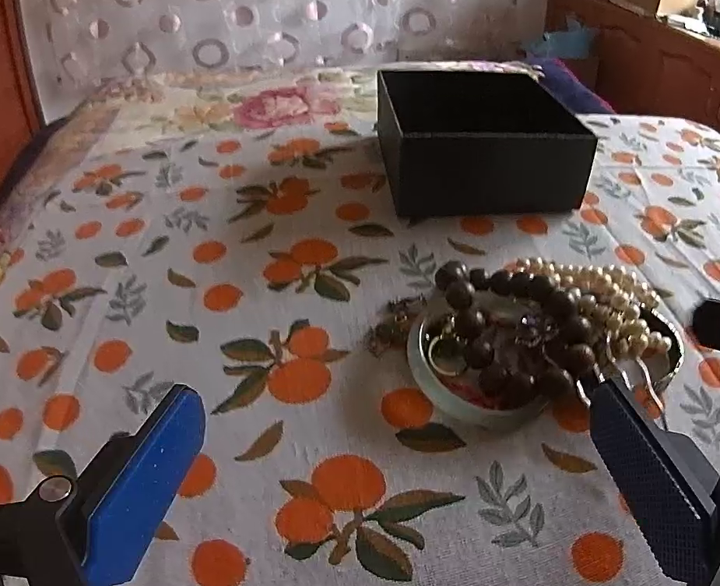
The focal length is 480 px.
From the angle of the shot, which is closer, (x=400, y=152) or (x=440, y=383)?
(x=440, y=383)

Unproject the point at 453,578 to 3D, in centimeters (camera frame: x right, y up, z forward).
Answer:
(3.0, -10.0, 14.3)

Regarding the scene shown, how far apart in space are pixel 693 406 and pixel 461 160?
18.5 centimetres

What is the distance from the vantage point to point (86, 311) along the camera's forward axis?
9.39 inches

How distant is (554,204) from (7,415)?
0.343m

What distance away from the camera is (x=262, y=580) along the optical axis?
0.471 feet

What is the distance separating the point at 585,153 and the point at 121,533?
0.295 meters

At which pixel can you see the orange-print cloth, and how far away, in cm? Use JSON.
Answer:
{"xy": [322, 540], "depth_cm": 15.5}

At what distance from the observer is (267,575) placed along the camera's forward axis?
0.145 meters

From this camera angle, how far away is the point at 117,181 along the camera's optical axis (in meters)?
0.342

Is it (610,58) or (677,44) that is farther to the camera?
(610,58)

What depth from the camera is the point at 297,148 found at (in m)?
0.366

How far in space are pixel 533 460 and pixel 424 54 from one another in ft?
7.118

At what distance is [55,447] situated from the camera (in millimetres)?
176

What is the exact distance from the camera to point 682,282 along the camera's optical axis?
0.801ft

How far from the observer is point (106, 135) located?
94.9cm

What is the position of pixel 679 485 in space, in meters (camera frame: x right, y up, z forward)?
(0.054, -0.035, 0.065)

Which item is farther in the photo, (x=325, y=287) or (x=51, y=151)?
(x=51, y=151)
